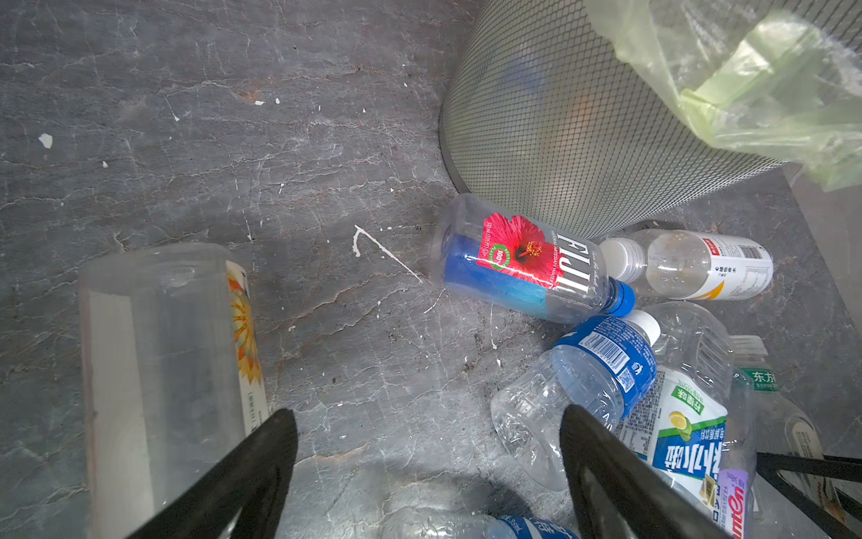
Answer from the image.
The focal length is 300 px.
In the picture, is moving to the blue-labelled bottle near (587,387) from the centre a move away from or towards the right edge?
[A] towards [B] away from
[A]
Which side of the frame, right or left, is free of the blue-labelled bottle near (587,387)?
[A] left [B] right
[A]
